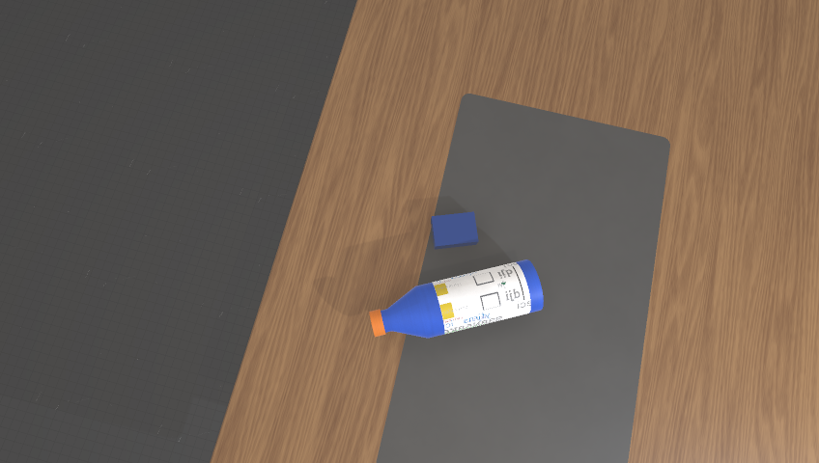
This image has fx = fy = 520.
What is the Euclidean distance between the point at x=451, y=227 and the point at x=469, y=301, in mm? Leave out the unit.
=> 104
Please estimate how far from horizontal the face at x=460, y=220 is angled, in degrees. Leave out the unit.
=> 0
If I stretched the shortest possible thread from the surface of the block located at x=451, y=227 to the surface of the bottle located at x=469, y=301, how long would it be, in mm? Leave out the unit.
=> 37
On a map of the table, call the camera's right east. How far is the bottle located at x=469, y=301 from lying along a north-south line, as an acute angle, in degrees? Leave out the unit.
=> 72
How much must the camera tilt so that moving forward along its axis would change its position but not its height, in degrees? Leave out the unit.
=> 77
